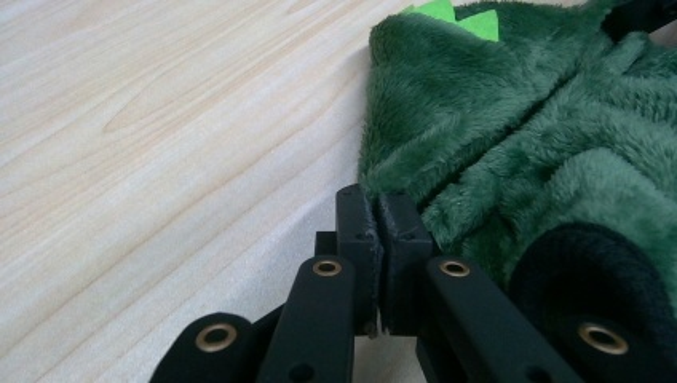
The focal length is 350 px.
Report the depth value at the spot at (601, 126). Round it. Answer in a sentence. The spot at (601, 126) sits about 9 cm away.
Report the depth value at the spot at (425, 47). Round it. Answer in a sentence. The spot at (425, 47) sits about 11 cm away.
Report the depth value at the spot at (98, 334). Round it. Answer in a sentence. The spot at (98, 334) sits about 10 cm away.
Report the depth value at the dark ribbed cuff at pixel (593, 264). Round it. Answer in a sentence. The dark ribbed cuff at pixel (593, 264) sits about 7 cm away.
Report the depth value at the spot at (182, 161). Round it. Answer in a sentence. The spot at (182, 161) sits about 13 cm away.
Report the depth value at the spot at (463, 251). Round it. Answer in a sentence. The spot at (463, 251) sits about 9 cm away.
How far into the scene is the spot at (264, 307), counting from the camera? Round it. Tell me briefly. Depth: 10 cm.
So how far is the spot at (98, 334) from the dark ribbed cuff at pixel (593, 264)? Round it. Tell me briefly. ~13 cm
